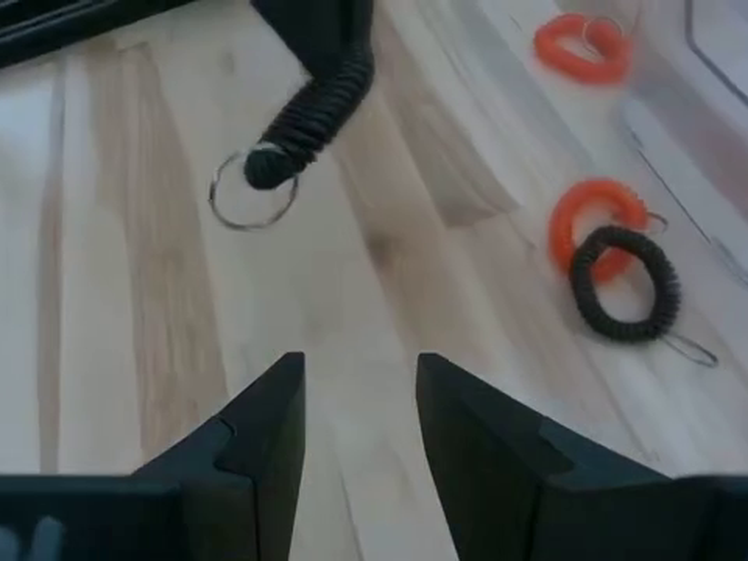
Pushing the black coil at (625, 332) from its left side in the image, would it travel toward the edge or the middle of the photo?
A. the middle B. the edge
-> B. the edge
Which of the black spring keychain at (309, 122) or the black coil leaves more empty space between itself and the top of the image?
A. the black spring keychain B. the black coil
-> B. the black coil
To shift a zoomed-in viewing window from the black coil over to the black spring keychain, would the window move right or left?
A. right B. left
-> B. left
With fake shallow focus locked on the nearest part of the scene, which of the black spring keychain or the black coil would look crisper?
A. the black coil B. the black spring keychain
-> B. the black spring keychain
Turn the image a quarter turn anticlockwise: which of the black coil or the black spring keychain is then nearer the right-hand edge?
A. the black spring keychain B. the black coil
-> B. the black coil
